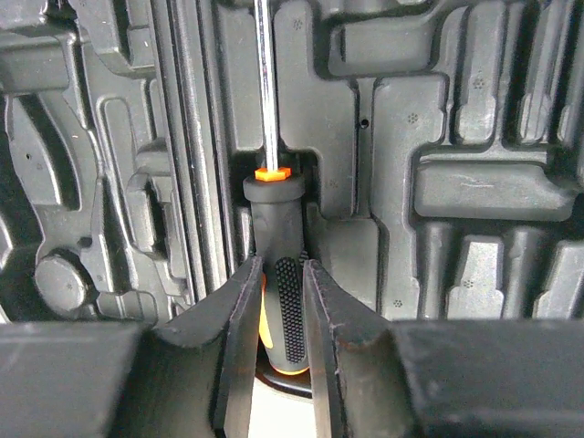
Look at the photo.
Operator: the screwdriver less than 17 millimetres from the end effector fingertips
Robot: No
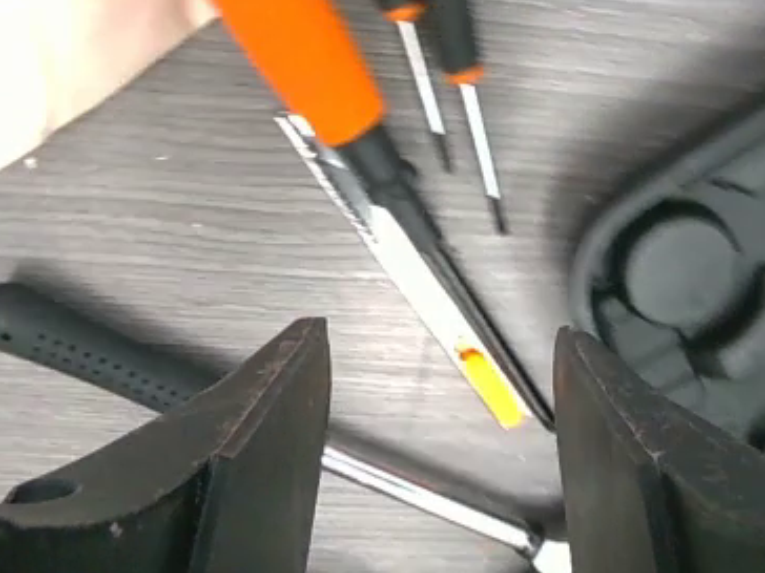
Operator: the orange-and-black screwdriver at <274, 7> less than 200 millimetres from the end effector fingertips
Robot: Yes
